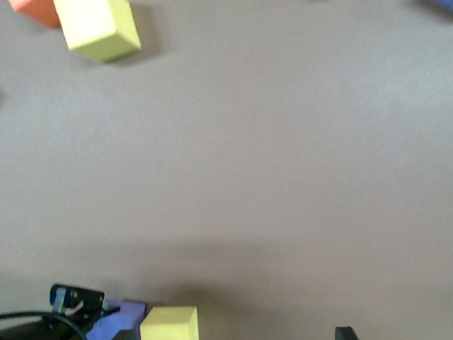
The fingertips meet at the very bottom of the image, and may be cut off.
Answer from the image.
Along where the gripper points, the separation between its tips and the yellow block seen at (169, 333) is 8.9 inches.
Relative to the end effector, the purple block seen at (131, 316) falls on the left.
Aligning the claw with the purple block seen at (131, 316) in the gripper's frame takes 5.9 inches to the left and 4.2 inches down.
